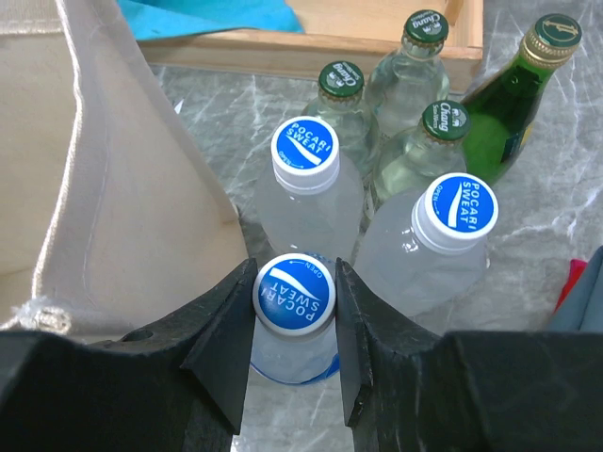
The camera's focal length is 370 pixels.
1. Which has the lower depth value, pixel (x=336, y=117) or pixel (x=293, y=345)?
Pixel (x=293, y=345)
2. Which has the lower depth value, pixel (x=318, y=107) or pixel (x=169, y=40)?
Pixel (x=318, y=107)
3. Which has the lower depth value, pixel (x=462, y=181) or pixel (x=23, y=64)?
Pixel (x=462, y=181)
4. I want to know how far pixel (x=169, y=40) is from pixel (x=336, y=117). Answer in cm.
26.5 cm
